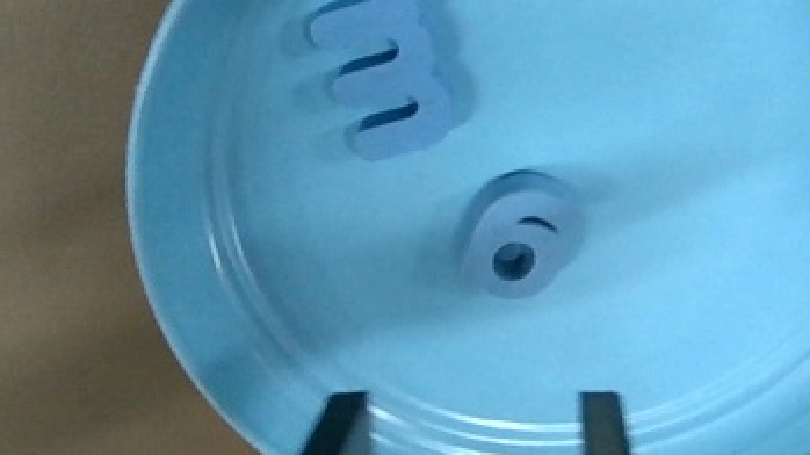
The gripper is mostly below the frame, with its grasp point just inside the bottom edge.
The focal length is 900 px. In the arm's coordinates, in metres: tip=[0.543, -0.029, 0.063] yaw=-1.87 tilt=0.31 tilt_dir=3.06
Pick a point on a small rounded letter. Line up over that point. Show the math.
Small rounded letter: at (518, 235)
Going straight down, the gripper lands at: (469, 249)
Offset right in the picture ≈ 0.012 m
Offset up in the picture ≈ 0.004 m
Picture right, in the arm's axes = (cos(yaw), sin(yaw)) = (cos(-1.87), sin(-1.87)) = (-0.295, -0.956)
Picture up, in the arm's axes = (-sin(yaw), cos(yaw)) = (0.956, -0.295)
Move = offset right × picture right + offset up × picture up = 0.012 × (-0.295, -0.956) + 0.004 × (0.956, -0.295) = (0.000, -0.013) m
New position = tip + move = (0.543, -0.029) + (0.000, -0.013) = (0.543, -0.042) m
Length of the move = √(0.000² + (-0.013)²) = 0.013 m
Lined up to begin with (within 0.02 m)? 0.013 < 0.02, so yes
